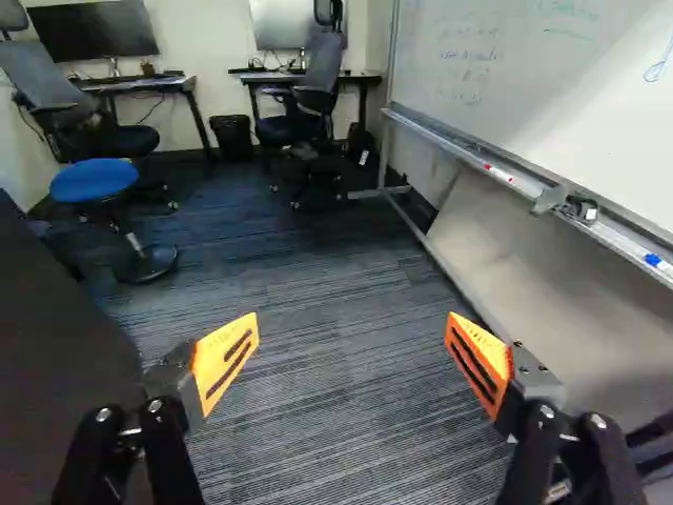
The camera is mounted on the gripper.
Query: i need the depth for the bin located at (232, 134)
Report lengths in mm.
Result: 2529 mm
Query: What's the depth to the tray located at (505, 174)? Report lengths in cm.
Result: 83.5 cm
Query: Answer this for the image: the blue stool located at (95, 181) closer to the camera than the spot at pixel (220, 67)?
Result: yep
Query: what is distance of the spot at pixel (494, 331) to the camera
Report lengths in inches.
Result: 43.8 in
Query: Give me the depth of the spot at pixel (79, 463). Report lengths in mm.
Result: 81 mm
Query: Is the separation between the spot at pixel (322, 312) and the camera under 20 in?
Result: nope
